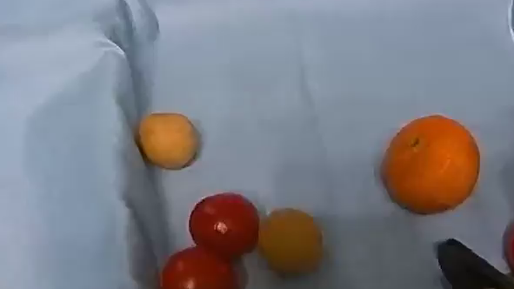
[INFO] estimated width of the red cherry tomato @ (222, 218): 2.7cm
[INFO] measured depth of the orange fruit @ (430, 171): 21.4cm
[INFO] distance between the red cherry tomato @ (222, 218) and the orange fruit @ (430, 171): 8.9cm
